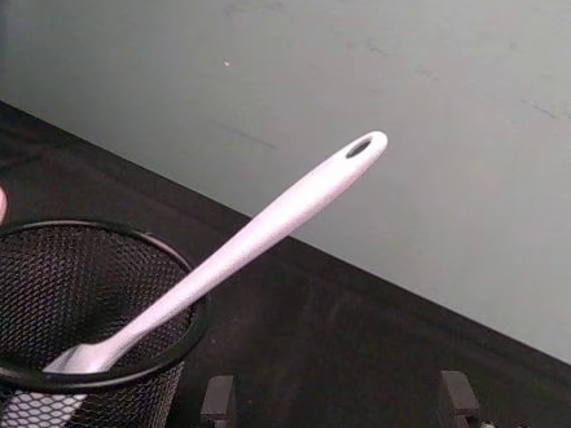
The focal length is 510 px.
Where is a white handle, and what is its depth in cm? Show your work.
Position in the image: (333, 176)
Endpoints: (115, 350), (384, 135)
Span in the image = sqrt((384 - 115)^2 + (350 - 135)^2) = 344 px
True span: about 13.2 cm
Distance from the camera = focal length * true span / span in the image = 510 * 13.2 / 344 = 19.6 cm
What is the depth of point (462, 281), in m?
0.745
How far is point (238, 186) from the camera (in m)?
0.803
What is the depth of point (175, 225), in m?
0.404
